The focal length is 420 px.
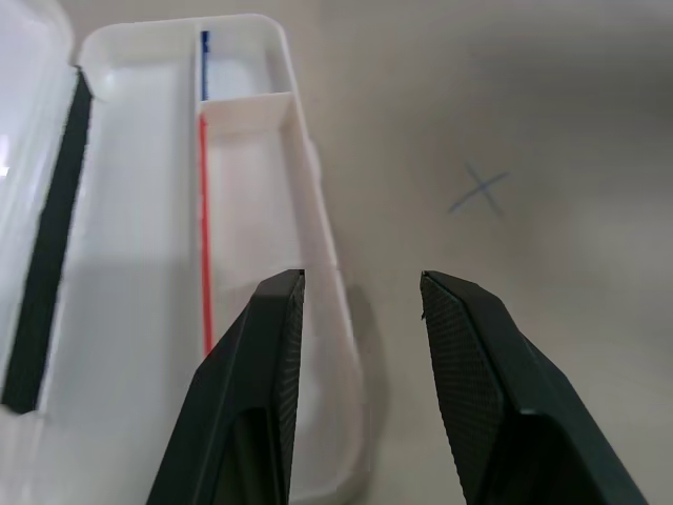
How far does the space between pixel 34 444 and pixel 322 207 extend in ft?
0.36

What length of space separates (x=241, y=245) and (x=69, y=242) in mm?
60

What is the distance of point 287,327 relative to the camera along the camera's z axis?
2.86 inches

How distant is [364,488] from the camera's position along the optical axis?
9.4 centimetres

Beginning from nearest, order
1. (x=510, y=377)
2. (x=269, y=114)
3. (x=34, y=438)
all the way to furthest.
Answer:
(x=510, y=377)
(x=34, y=438)
(x=269, y=114)

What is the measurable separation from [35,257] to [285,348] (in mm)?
104

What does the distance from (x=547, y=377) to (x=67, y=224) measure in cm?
15.2

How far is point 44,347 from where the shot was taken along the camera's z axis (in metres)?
0.12

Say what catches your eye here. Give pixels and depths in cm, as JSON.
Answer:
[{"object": "black-barrelled marker", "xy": [47, 242], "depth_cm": 13.3}]

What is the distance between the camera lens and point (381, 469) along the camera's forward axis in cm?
9.6

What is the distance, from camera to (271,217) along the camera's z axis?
15.0 centimetres

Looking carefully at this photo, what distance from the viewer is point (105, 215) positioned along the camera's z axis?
0.15 m

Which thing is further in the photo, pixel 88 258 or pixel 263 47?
pixel 263 47

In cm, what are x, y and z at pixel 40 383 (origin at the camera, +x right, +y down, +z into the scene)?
(-8.6, 3.8, 11.9)

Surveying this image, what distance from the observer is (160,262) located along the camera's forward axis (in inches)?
5.51

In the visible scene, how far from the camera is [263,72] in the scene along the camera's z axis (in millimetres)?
187

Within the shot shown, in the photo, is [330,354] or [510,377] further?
[330,354]

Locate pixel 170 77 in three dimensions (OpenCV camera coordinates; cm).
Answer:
(-7.5, -8.0, 18.5)
